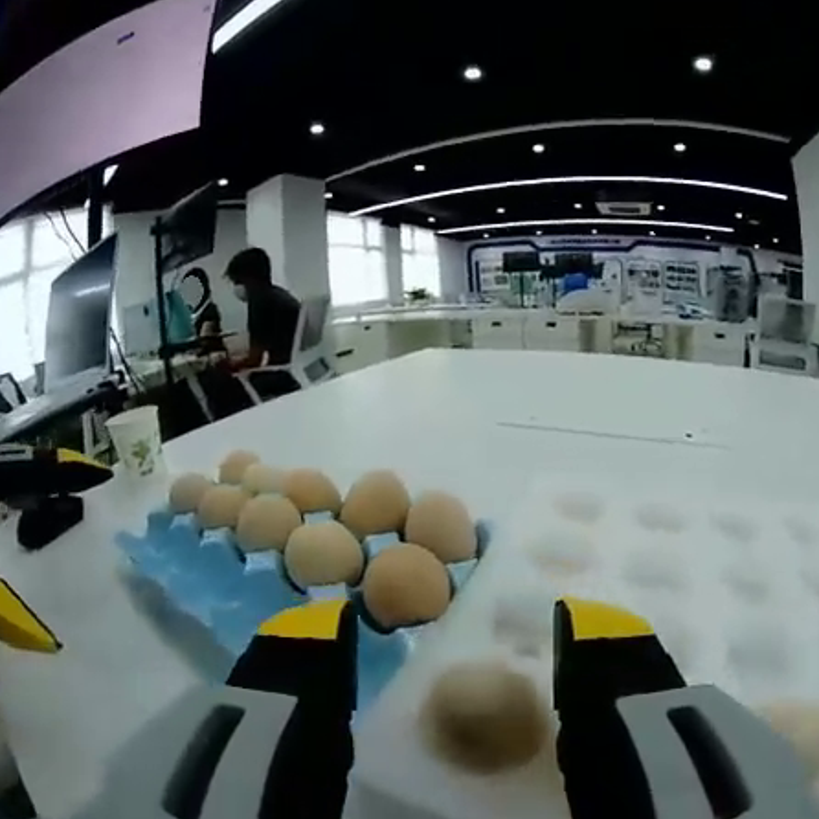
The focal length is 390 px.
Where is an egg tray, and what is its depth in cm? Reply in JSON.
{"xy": [210, 592], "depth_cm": 17.1}
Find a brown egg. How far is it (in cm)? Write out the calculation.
Pixel: (441, 527)
Endpoints: (410, 507), (477, 545)
Size in pixels = √((477 - 410)² + (545 - 507)²) = 77 px
Real size ≈ 4.2 cm
Depth = focal length × real size / size in pixels = 390 × 4.2 / 77 = 21.3 cm
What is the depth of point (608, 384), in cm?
65.1
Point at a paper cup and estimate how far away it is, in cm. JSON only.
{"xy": [136, 436], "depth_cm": 32.3}
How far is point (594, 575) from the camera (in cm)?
17.1
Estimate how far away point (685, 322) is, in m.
2.33
